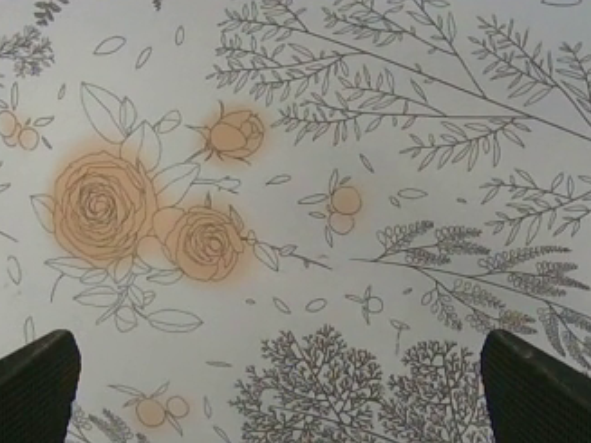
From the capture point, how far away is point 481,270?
23.5 cm

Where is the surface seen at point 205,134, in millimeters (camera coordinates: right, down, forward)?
(-32, -30, 250)

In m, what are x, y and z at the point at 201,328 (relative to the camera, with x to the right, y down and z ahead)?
(-0.034, 0.038, 0.254)

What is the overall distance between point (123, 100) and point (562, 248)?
158 millimetres

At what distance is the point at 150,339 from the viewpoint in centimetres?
25.8

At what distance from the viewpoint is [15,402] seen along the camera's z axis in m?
0.112

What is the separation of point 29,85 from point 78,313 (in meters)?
0.086

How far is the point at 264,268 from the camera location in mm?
249

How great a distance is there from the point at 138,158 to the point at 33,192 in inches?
1.72

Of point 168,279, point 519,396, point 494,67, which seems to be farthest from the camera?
point 168,279

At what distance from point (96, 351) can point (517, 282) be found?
0.153 metres

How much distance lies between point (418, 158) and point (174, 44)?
0.305 ft

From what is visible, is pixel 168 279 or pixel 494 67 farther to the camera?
pixel 168 279

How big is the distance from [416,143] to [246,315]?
83mm

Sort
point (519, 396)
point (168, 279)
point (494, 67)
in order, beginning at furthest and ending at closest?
point (168, 279) → point (494, 67) → point (519, 396)

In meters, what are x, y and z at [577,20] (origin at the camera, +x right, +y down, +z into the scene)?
(0.088, -0.063, 0.226)

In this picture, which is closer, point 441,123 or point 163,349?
point 441,123

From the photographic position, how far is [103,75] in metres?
0.255

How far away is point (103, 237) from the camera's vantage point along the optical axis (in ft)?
0.849

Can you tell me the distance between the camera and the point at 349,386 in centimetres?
24.6

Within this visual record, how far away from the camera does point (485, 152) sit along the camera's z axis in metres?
0.233

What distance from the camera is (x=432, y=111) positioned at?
235 mm

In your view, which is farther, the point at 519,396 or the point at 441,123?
the point at 441,123
